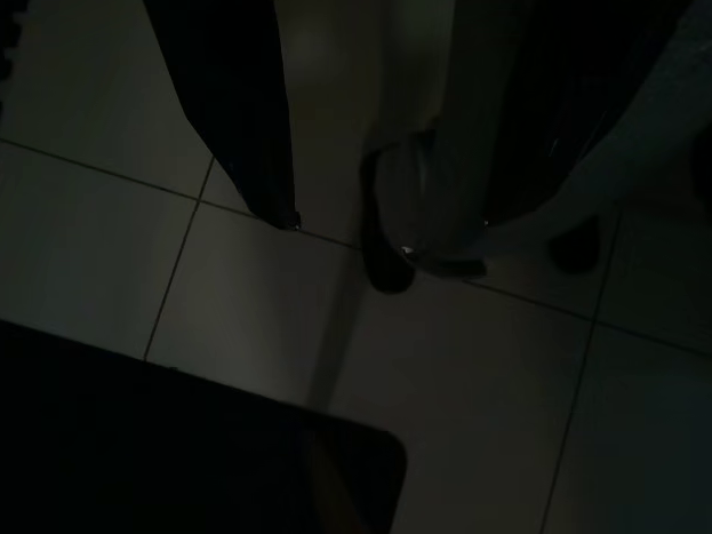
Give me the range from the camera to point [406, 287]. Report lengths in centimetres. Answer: Its depth is about 65.2 cm.
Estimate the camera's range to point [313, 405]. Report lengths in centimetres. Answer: Point [313, 405] sits about 63.5 cm away.
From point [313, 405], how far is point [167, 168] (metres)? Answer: I get 0.406 m.
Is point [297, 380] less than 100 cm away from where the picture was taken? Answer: yes
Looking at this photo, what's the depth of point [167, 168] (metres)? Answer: I'd say 0.665 m.
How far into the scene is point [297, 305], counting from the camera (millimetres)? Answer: Roughly 648 mm.
